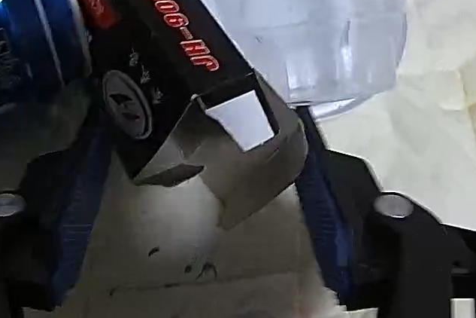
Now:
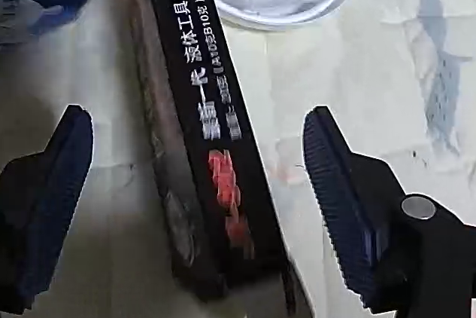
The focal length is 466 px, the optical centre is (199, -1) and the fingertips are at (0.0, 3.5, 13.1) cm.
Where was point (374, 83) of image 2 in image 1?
[431, 184]
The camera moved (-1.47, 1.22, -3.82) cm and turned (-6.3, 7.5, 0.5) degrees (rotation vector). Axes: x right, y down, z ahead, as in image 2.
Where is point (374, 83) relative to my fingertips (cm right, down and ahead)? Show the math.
Match in image 1: (431, 184)
Lens distortion: too large to triangulate
Depth by eye ≈ 18.7 cm
Right of the camera ≈ 7.5 cm
Down from the camera ≈ 3.6 cm
From the fingertips = (right, down, depth) - fingertips = (7.5, 3.6, 18.7) - (0.0, 3.5, 13.1) = (7.5, 0.1, 5.6) cm
Between the fingers? no
